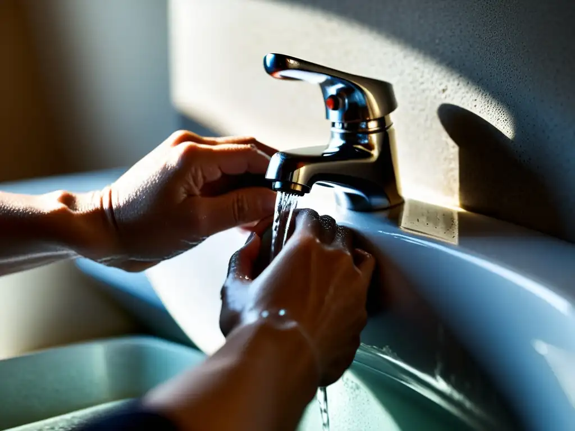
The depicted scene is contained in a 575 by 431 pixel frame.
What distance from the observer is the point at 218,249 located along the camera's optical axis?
63 centimetres

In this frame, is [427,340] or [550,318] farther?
[427,340]

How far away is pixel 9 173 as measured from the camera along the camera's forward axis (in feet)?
3.75

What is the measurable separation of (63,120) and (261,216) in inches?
29.7

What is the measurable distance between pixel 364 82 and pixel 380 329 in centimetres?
21

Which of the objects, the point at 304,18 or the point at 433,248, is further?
the point at 304,18

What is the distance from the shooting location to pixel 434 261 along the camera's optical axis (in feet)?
1.47

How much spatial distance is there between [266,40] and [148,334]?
18.6 inches

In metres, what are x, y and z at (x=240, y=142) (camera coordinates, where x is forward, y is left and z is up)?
(0.58, 0.05, 0.08)

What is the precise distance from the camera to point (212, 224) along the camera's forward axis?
56 centimetres

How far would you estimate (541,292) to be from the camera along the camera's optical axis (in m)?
0.38

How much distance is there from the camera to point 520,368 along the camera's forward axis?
394mm

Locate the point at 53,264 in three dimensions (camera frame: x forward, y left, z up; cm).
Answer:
(80, 34, -7)

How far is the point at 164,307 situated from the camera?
2.47ft

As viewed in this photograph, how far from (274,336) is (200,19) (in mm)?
599

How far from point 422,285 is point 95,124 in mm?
831

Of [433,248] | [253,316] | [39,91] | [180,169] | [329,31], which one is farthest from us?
[39,91]

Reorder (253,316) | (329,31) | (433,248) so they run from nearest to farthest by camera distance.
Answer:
(253,316)
(433,248)
(329,31)

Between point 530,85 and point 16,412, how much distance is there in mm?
714

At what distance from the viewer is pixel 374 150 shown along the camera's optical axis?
0.49 m

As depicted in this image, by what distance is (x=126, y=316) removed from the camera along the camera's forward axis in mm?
872

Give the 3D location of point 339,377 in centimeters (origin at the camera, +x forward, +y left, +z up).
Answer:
(41, -4, -12)

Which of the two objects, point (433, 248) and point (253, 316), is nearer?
point (253, 316)
